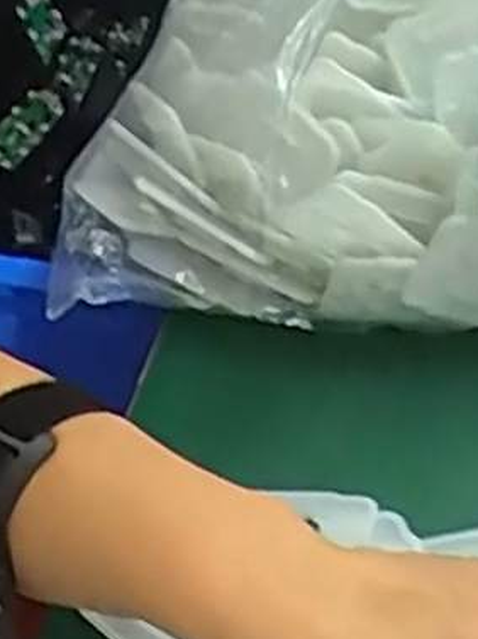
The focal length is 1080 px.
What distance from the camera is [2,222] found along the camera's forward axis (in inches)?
26.58

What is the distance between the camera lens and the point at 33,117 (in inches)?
27.71

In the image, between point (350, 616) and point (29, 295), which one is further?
point (29, 295)

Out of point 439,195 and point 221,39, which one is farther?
point 221,39

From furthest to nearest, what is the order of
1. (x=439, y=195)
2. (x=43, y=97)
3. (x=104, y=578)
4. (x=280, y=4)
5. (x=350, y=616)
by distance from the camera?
(x=43, y=97) → (x=280, y=4) → (x=439, y=195) → (x=104, y=578) → (x=350, y=616)

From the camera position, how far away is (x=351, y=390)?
465 millimetres

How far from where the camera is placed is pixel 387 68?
477mm

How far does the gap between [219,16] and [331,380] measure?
17.6 cm

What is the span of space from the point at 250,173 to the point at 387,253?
6.9 cm

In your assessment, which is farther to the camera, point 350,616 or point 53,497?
point 53,497

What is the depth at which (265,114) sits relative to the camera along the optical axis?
468 mm

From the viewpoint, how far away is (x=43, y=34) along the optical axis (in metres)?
0.739

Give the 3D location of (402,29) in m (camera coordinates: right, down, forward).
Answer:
(0.073, -0.127, 0.503)

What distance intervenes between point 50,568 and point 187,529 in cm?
5.2

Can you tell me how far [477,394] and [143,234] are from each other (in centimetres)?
15.9

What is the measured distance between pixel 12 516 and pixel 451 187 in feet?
0.725

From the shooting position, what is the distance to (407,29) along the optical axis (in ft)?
1.655

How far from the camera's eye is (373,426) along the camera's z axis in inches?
18.22

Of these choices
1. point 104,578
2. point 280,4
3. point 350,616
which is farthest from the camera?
point 280,4

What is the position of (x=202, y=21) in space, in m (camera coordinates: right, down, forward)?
(-0.016, -0.135, 0.522)

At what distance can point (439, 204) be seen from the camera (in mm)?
439

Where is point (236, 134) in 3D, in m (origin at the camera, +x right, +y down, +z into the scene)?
(-0.001, -0.077, 0.473)

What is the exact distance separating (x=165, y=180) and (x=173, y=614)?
23.5cm
